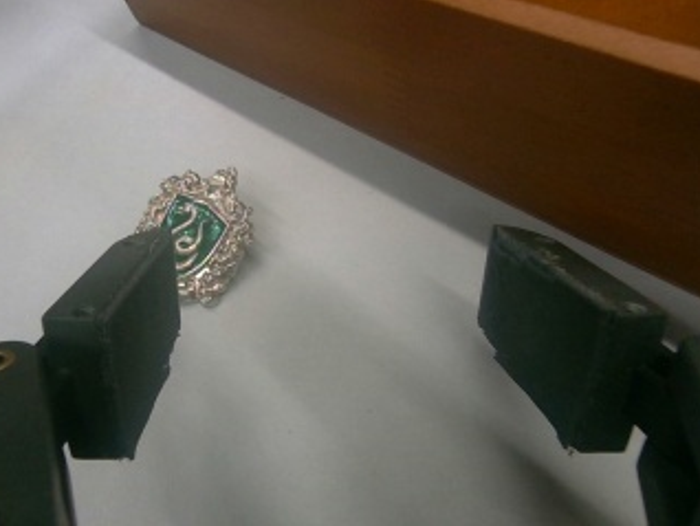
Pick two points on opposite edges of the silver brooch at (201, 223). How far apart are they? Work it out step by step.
True size ≈ 3.3 cm
Endpoints: (171, 176), (234, 274)
Size in the image = √((234 − 171)² + (274 − 176)²) = 117 px
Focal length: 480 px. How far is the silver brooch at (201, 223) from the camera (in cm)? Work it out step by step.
Depth = focal length × true size ÷ size in the image = 480 × 3.3 ÷ 117 = 13.5 cm
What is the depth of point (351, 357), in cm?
11.6
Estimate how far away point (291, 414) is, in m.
0.112
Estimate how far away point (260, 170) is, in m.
0.149
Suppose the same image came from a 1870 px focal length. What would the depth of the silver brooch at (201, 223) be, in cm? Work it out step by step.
Depth = focal length × true size ÷ size in the image = 1870 × 3.3 ÷ 117 = 52.7 cm
